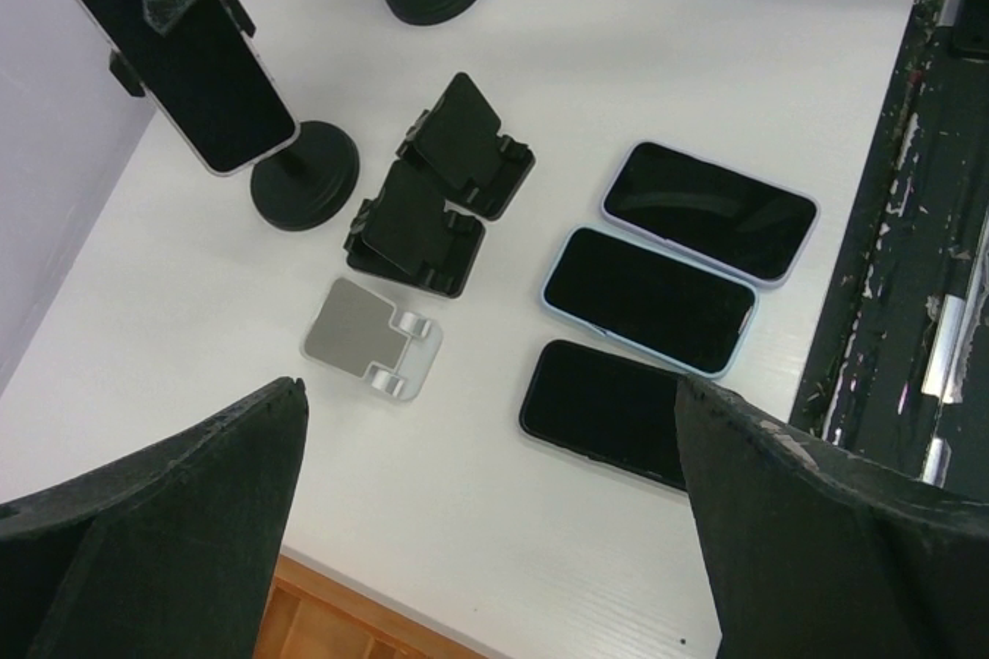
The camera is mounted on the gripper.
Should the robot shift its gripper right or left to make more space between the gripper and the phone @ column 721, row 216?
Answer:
left
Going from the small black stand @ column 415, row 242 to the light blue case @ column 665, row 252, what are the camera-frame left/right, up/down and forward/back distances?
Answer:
right by 0.192 m, down by 0.009 m, back by 0.012 m
